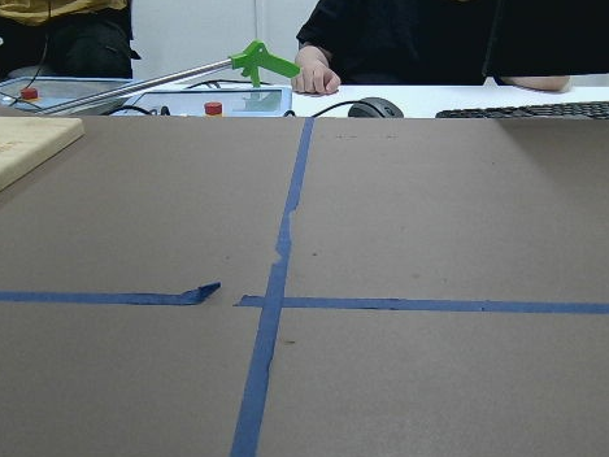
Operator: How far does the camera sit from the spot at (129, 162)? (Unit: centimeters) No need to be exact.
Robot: Estimated at 55 centimeters.
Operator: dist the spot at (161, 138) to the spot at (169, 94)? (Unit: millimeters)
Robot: I'd say 529 millimeters.
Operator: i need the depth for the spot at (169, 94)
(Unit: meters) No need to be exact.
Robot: It's about 1.12 meters away.
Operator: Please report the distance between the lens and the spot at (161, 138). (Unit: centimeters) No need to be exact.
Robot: Depth: 62 centimeters.
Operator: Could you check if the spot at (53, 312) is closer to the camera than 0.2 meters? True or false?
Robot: False.
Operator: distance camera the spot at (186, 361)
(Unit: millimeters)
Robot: The spot at (186, 361) sits about 284 millimeters away.
